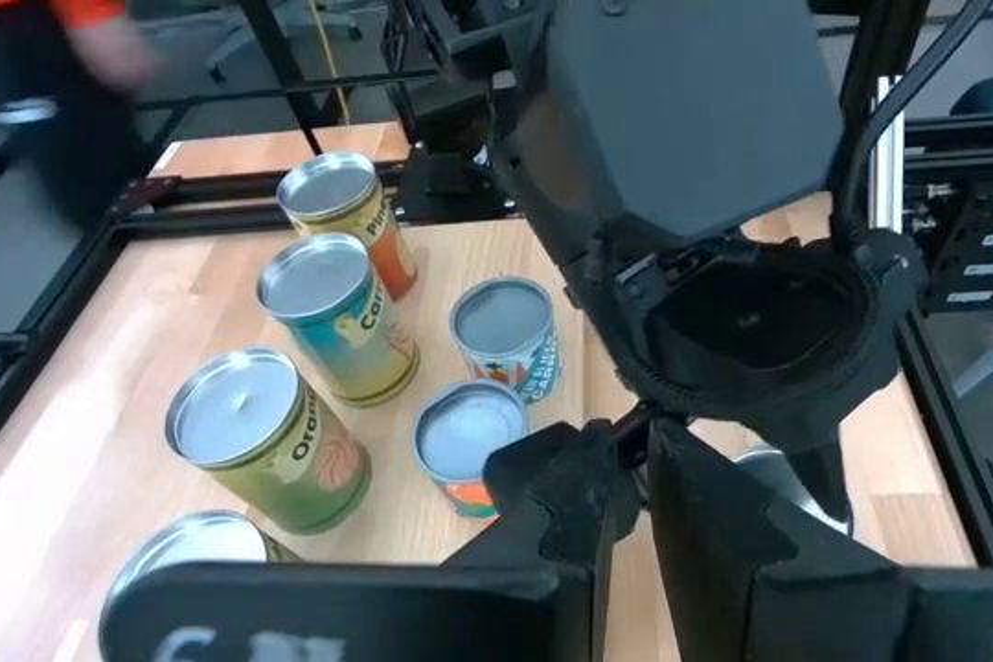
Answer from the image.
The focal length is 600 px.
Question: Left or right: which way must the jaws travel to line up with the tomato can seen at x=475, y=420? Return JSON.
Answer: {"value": "left"}

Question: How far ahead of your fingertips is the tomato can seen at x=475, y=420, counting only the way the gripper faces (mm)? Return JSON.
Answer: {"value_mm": 200}

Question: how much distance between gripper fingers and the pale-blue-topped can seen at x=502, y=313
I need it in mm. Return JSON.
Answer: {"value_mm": 273}

